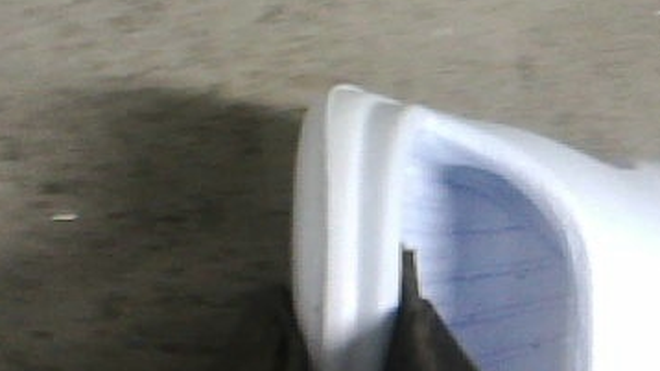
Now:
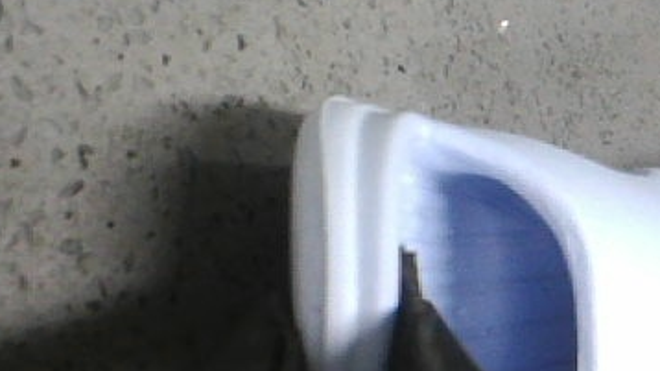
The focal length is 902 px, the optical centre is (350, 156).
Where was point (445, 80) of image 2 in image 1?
hidden
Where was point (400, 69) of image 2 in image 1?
hidden
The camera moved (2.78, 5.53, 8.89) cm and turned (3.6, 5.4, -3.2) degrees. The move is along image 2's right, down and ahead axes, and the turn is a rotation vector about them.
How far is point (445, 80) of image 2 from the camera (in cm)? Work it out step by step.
Same point in image 1: hidden, so can't triangulate
Estimated depth ≈ 21.5 cm
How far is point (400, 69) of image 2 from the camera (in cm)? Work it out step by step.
Same point in image 1: hidden, so can't triangulate
Estimated depth ≈ 20.2 cm
